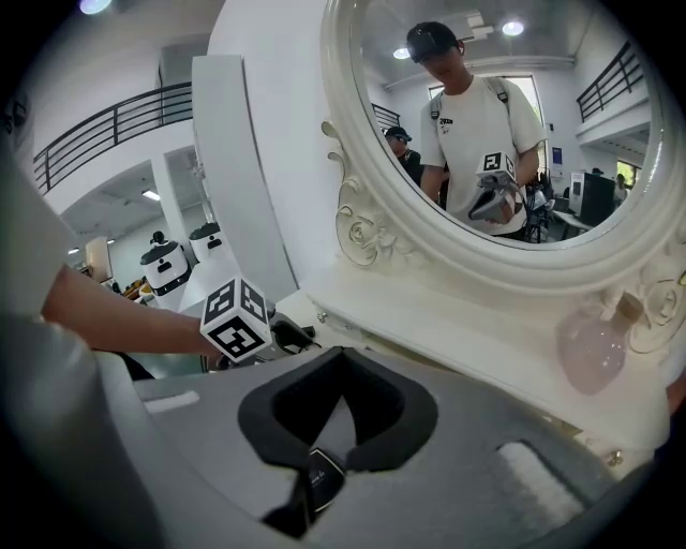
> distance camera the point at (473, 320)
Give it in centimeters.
19.0 centimeters.
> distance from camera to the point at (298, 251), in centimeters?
71.8 centimeters.
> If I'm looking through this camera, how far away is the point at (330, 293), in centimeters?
32.3 centimeters.
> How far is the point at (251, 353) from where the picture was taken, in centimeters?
17.9 centimeters.
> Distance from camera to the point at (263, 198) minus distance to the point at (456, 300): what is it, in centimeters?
47.5 centimeters.
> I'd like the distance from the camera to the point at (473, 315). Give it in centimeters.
19.6 centimeters.
